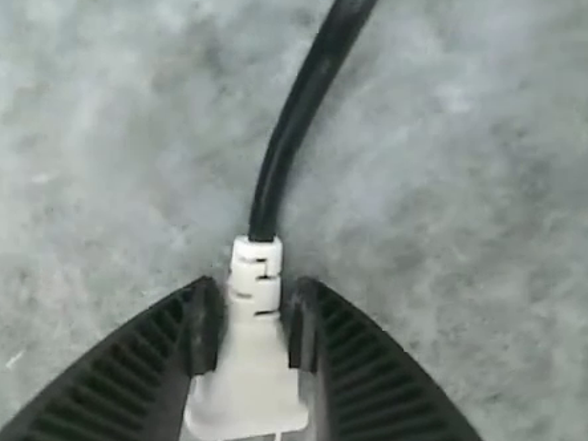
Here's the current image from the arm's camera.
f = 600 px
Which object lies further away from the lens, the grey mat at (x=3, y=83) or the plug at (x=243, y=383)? The plug.
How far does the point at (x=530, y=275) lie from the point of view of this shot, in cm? 13.5 cm.
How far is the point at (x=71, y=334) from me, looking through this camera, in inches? 4.8 in.
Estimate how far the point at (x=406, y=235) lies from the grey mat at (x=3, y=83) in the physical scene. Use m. 0.083 m.
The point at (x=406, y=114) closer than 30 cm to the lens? Yes.
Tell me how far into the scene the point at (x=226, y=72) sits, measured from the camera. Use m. 0.109 m.
